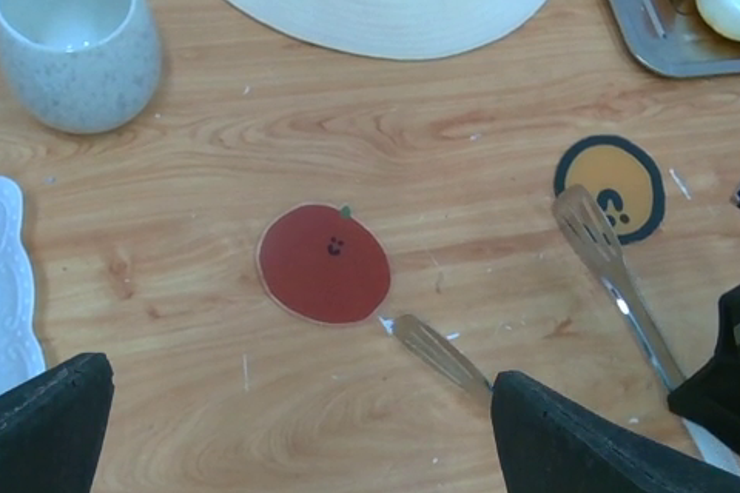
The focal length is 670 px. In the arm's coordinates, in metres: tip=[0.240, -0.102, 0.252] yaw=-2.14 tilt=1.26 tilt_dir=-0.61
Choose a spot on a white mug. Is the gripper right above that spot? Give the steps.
White mug: pixel (88, 74)
Going straight down, the gripper lands at: (252, 491)
Gap right in the image ≈ -0.104 m
Gap up in the image ≈ 0.212 m
Image right, in the arm's axes = (cos(yaw), sin(yaw)) = (cos(-2.14), sin(-2.14)) = (-0.539, -0.842)
Image up, in the arm's axes = (-sin(yaw), cos(yaw)) = (0.842, -0.539)
Move = gap right × image right + gap up × image up = -0.104 × (-0.539, -0.842) + 0.212 × (0.842, -0.539) = (0.235, -0.027) m
Target = tip + move = (0.240, -0.102) + (0.235, -0.027) = (0.475, -0.129) m
Length of the move = √(0.235² + (-0.027)²) = 0.237 m
Lined up (within 0.02 m)? 0.237 ≥ 0.02, so no
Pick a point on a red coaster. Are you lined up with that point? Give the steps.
Red coaster: pixel (321, 258)
Going straight down, the gripper lands at: (252, 491)
Gap right in the image ≈ 0.038 m
Gap up in the image ≈ 0.145 m
Image right, in the arm's axes = (cos(yaw), sin(yaw)) = (cos(-2.14), sin(-2.14)) = (-0.539, -0.842)
Image up, in the arm's axes = (-sin(yaw), cos(yaw)) = (0.842, -0.539)
Move = gap right × image right + gap up × image up = 0.038 × (-0.539, -0.842) + 0.145 × (0.842, -0.539) = (0.102, -0.110) m
Target = tip + move = (0.240, -0.102) + (0.102, -0.110) = (0.342, -0.212) m
Length of the move = √(0.102² + (-0.110)²) = 0.150 m
Lined up (within 0.02 m)? 0.150 ≥ 0.02, so no
